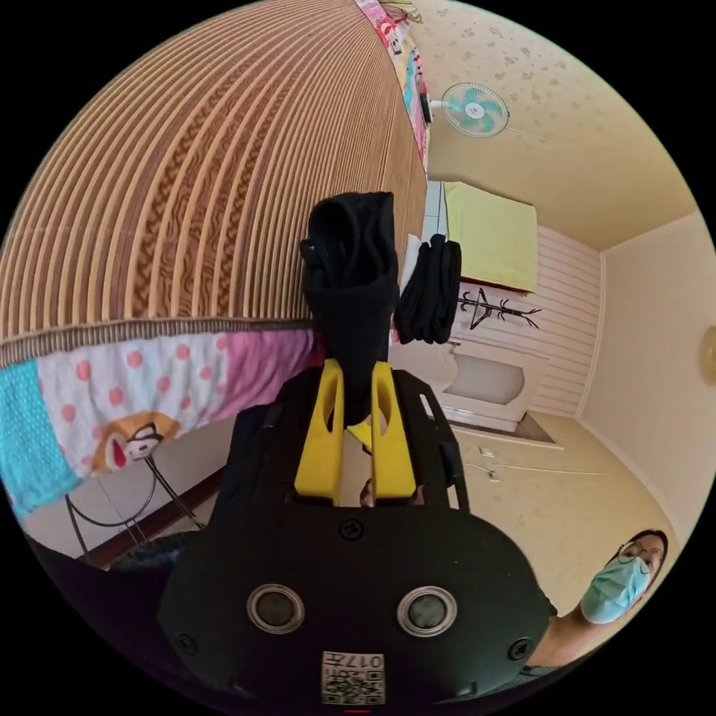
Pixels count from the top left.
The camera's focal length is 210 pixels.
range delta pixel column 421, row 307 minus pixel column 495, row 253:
-1.1 m
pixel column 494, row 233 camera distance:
1.9 m
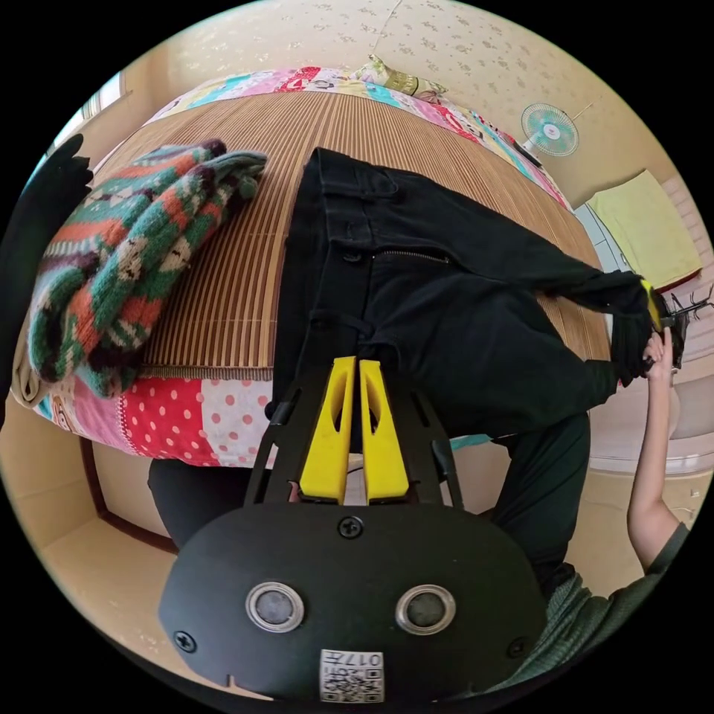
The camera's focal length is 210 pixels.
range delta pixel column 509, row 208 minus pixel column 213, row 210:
0.3 m
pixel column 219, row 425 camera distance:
0.2 m
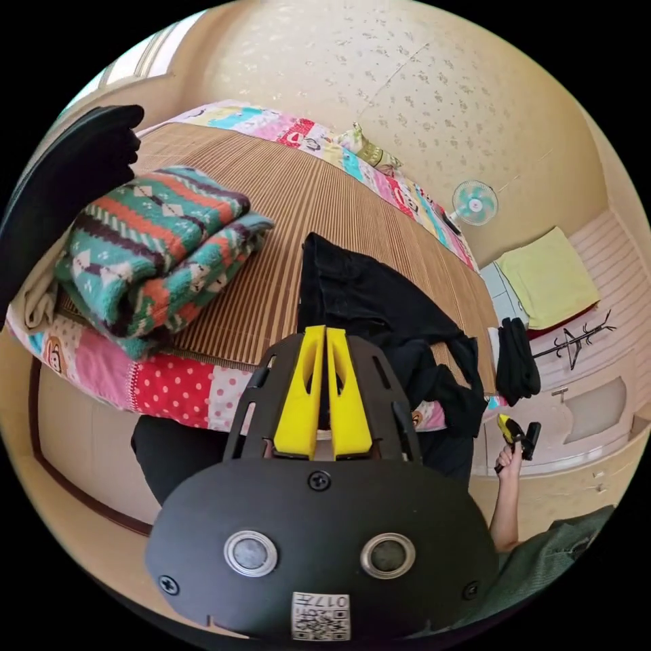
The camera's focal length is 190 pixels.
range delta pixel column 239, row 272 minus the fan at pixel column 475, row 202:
-0.9 m
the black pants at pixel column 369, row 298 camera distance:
0.5 m
